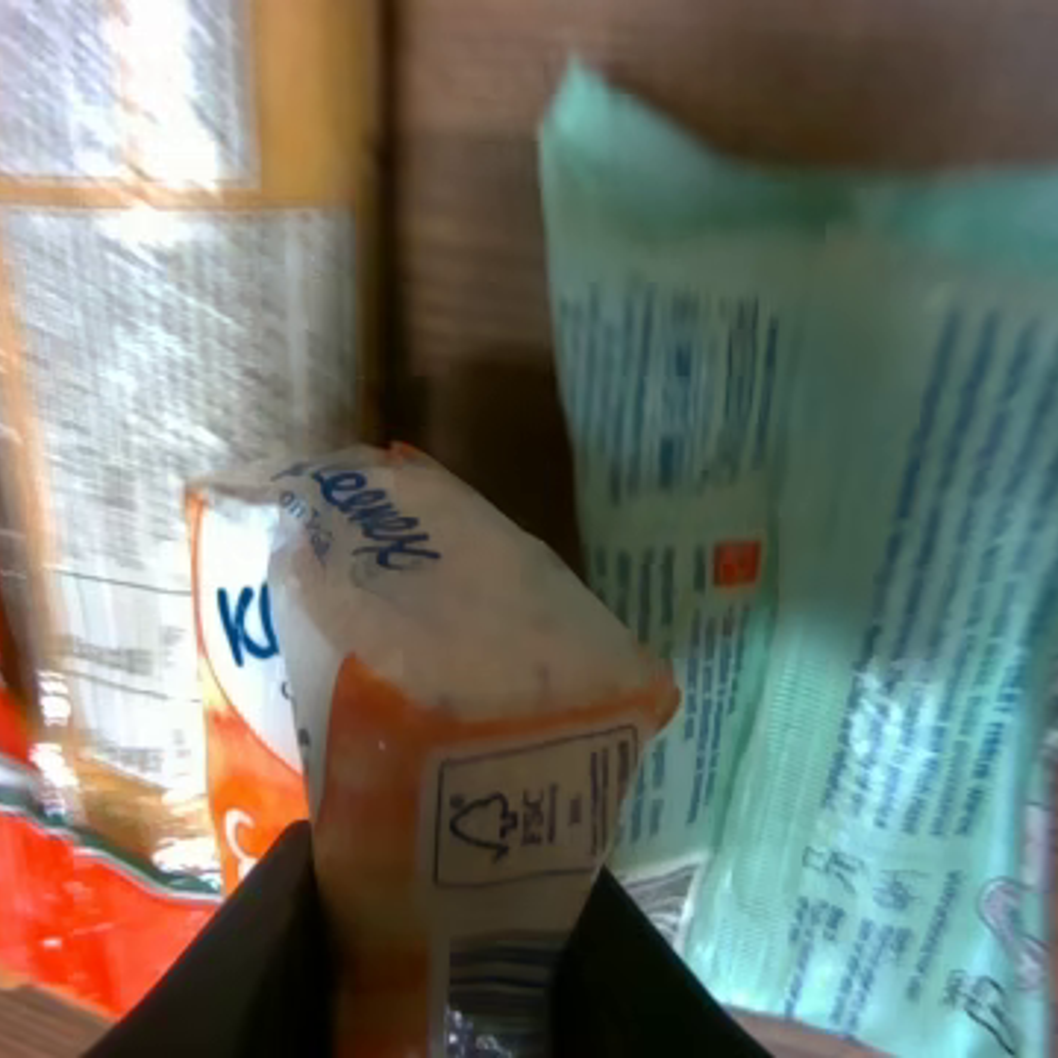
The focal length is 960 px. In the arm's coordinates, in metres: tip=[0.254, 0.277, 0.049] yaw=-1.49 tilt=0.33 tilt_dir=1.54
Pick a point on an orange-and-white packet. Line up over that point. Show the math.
Orange-and-white packet: at (445, 853)
Where the gripper would land: (563, 621)
Gap right in the picture ~ 0.009 m (as if seen from straight overhead; perspective puts the point's pixel left of the landing spot)
Gap up in the picture ~ 0.026 m (as if seen from straight overhead; perspective puts the point's pixel below the landing spot)
Picture right, in the arm's axes = (cos(yaw), sin(yaw)) = (cos(-1.49), sin(-1.49)) = (0.081, -0.997)
Picture up, in the arm's axes = (-sin(yaw), cos(yaw)) = (0.997, 0.081)
Move = gap right * picture right + gap up * picture up = 0.009 * (0.081, -0.997) + 0.026 * (0.997, 0.081) = (0.027, -0.007) m
Goal = tip + move = (0.254, 0.277) + (0.027, -0.007) = (0.281, 0.270) m
Distance to move = sqrt(0.027**2 + (-0.007)**2) = 0.028 m
Lined up to begin with (within 0.02 m)? 0.028 >= 0.02, so no
